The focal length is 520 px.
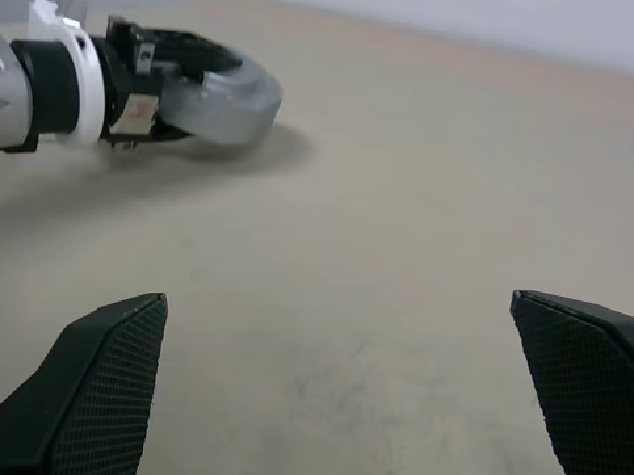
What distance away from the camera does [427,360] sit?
0.707ft

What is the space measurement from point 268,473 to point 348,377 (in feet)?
0.168

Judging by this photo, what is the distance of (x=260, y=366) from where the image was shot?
207 millimetres

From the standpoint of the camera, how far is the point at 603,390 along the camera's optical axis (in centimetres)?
7.7

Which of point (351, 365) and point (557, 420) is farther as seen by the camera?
point (351, 365)

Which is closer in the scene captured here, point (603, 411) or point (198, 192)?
point (603, 411)

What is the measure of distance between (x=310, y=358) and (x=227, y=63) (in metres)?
0.187

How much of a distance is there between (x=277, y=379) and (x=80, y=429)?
0.475 ft

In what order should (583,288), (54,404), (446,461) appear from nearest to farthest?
(54,404) < (446,461) < (583,288)

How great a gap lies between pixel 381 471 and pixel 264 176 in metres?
0.197

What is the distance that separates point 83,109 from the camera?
0.255 meters

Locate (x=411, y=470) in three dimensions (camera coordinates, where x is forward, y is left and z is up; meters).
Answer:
(0.174, -0.032, -0.079)

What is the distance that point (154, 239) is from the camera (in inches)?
10.36

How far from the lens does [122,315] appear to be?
0.269 ft

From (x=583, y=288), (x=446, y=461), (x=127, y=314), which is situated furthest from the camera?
(x=583, y=288)

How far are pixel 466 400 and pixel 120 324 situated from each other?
0.516 ft

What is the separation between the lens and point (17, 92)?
0.232 metres

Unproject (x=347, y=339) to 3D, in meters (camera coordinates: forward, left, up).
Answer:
(0.222, -0.013, -0.044)

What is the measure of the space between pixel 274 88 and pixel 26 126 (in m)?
0.149

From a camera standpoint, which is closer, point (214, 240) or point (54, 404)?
point (54, 404)

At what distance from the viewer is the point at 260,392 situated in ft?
0.646

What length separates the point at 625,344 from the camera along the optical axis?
0.076 metres

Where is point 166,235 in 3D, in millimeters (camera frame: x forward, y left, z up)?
(267, 79, 1)
